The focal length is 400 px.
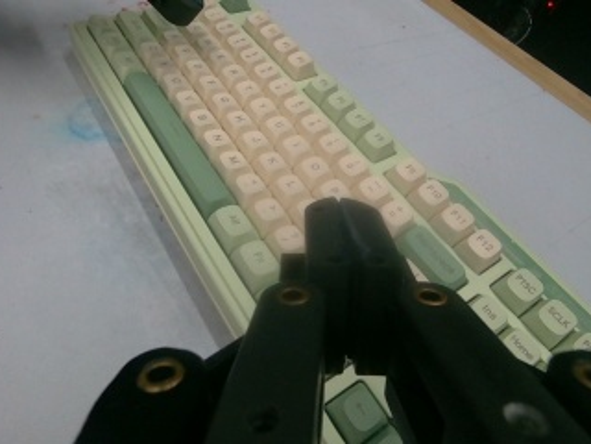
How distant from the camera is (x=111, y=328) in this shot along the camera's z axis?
181mm

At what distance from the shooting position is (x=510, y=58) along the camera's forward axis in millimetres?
455

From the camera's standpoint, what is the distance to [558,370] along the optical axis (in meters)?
0.06

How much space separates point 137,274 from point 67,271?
3.2 centimetres

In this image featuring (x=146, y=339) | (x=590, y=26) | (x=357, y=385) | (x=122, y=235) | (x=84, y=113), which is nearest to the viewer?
(x=357, y=385)

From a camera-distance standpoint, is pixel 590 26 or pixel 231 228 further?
pixel 590 26

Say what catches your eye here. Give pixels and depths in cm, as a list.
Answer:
- long green space bar (174, 139): 22.1 cm

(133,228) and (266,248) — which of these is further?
(133,228)

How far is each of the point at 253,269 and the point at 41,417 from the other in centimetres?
9.9

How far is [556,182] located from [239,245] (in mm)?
263

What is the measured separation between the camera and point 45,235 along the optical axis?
0.20 m

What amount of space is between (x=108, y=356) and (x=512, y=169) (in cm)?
29.9

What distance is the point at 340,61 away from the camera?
0.36 meters

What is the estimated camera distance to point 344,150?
0.23 m

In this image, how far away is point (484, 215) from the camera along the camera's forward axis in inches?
8.76

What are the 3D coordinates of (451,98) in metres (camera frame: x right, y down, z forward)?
(0.139, -0.109, 0.352)

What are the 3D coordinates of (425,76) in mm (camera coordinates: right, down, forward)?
(121, -135, 369)

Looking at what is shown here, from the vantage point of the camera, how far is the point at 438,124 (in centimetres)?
32.5
